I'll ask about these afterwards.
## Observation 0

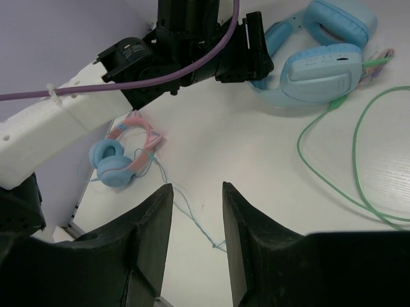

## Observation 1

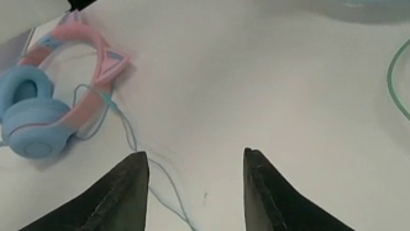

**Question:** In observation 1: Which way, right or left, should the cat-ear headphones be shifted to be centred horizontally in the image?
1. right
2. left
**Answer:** 1

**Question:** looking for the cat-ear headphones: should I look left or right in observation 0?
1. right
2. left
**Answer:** 2

